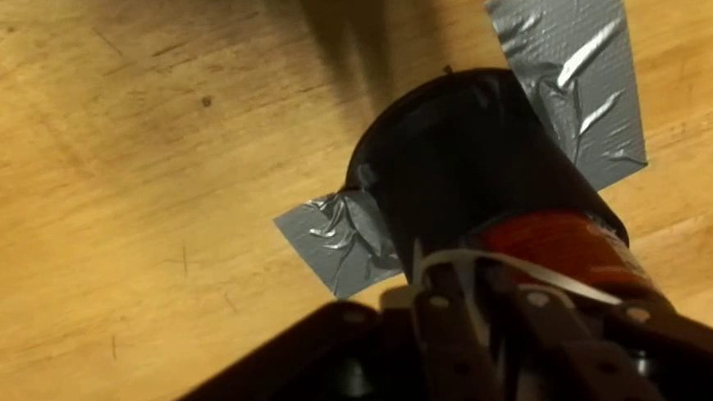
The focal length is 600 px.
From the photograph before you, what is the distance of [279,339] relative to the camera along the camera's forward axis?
0.369 ft

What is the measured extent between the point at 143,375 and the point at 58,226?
0.109m

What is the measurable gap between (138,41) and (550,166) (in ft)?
0.494

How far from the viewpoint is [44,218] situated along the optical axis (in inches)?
9.44

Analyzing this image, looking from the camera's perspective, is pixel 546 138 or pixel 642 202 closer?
pixel 546 138

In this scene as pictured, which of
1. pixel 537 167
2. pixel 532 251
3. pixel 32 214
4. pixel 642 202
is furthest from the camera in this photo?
pixel 642 202

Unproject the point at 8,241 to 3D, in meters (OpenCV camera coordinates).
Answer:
(-0.142, 0.017, 0.243)

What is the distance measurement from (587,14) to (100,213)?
20.9 cm

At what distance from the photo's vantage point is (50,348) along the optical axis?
0.289 m

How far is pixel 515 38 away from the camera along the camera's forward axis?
233 mm

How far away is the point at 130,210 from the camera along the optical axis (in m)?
0.246

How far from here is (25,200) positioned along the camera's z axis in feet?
0.764

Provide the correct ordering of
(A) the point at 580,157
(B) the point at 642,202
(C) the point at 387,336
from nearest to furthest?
(C) the point at 387,336 < (A) the point at 580,157 < (B) the point at 642,202

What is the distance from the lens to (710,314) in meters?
0.397

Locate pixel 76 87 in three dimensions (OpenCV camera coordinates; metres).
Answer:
(-0.098, -0.040, 0.207)

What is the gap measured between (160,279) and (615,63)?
0.220m

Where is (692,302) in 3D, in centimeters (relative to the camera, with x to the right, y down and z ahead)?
(21.1, 6.4, 38.4)

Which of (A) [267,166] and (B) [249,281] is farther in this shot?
(B) [249,281]

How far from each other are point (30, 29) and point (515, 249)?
6.66 inches

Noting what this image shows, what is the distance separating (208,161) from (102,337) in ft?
0.383

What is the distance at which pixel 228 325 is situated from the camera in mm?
305

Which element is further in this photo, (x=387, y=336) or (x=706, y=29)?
(x=706, y=29)

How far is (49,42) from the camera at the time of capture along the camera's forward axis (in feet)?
0.640
